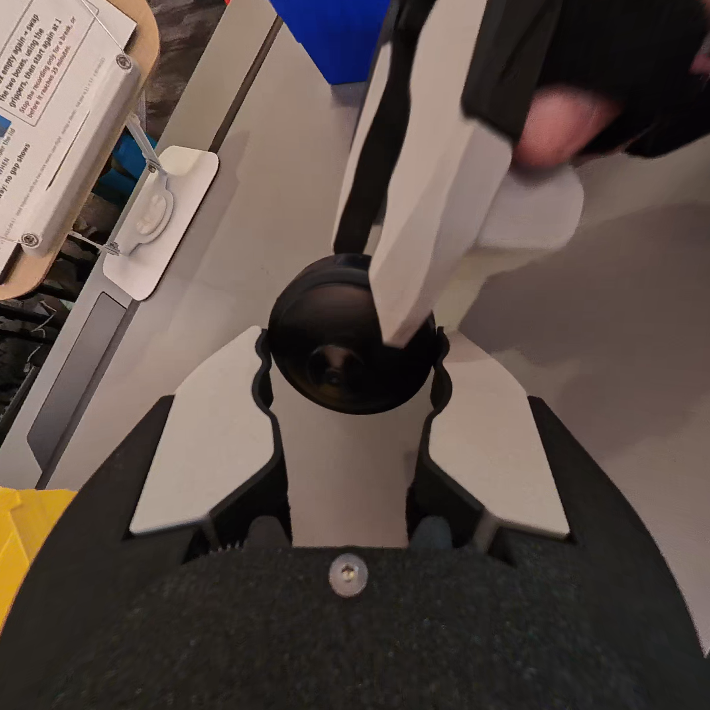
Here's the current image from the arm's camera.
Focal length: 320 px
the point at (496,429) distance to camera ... 8 centimetres
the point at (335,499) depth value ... 25 centimetres
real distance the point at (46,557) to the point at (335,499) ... 21 centimetres
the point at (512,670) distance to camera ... 4 centimetres
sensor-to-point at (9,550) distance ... 30 centimetres
